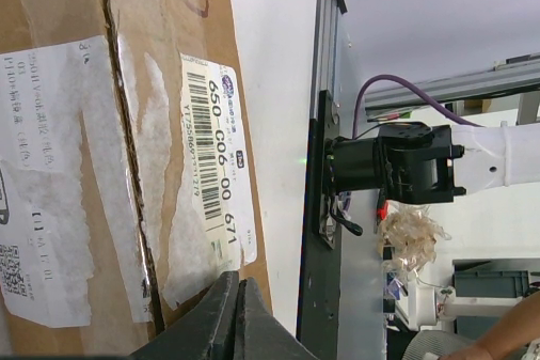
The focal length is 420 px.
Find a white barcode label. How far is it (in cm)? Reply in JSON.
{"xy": [209, 97], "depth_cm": 13.5}
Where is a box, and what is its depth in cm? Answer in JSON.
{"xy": [94, 87], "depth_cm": 10.1}
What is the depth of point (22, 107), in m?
0.110
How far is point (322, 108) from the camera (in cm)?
52.4
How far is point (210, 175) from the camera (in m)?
0.135
